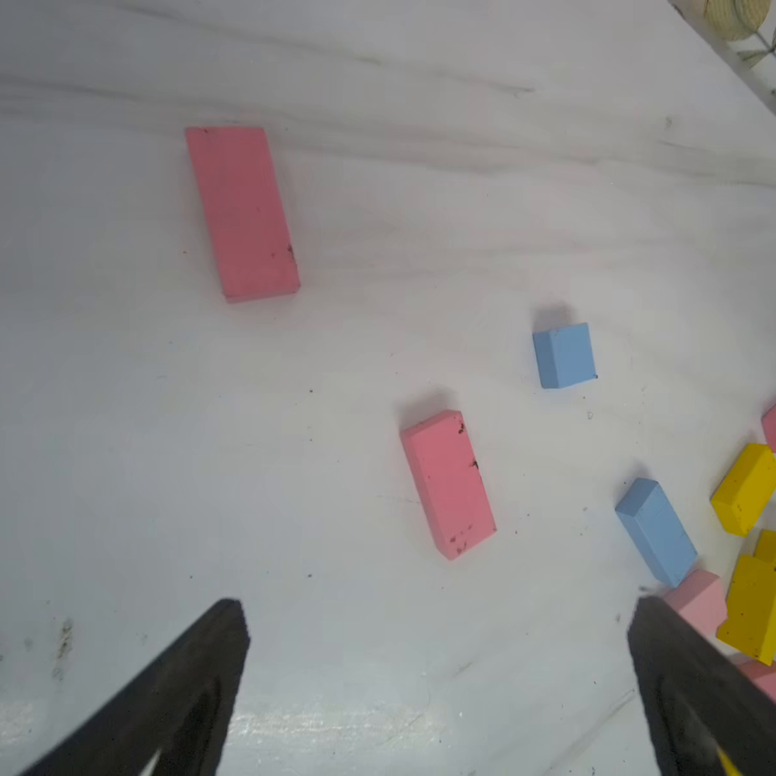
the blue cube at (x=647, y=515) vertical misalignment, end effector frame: down by 0.10 meters
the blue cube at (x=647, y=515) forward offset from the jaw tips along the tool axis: 0.14 meters
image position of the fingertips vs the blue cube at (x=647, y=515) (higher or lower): lower
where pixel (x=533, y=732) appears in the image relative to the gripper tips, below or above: below
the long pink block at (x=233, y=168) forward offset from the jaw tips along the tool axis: 0.12 meters
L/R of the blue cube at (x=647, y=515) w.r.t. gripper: right
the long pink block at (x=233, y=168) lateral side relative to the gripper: left
